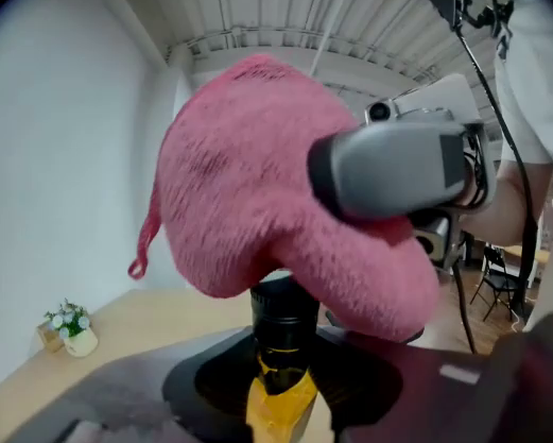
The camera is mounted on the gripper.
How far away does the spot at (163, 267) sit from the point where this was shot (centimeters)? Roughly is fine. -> 101 cm
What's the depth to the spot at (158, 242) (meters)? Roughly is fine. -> 1.01 m
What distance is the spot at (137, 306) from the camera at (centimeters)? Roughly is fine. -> 54 cm
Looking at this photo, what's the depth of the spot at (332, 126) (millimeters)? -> 75 mm
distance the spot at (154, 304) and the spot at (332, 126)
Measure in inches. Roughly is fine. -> 35 in
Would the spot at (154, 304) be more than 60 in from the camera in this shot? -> no
